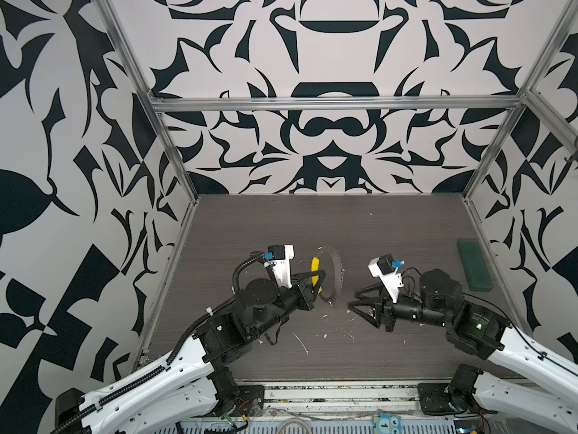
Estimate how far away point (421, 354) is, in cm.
83.4
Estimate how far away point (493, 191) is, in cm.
111.5
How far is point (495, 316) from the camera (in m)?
0.520
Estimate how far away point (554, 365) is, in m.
0.459
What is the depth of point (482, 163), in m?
1.136
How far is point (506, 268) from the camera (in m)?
1.039
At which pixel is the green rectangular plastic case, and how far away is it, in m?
(472, 255), 1.034 m
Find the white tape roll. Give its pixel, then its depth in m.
(293, 419), 0.724 m
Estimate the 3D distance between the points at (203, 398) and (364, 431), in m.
0.401
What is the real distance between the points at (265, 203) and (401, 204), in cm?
57.8
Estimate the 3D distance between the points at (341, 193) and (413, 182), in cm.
30.9
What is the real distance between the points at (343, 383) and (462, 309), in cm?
42.0
